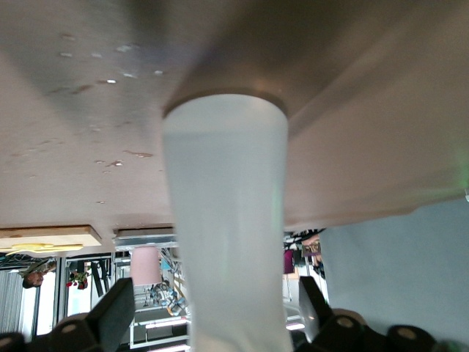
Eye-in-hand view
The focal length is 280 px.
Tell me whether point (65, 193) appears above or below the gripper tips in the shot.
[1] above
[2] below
[1] above
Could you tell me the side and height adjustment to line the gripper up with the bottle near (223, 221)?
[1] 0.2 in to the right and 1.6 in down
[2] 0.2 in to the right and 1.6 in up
[2] 0.2 in to the right and 1.6 in up
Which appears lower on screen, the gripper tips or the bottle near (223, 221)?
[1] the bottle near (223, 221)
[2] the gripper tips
[2] the gripper tips
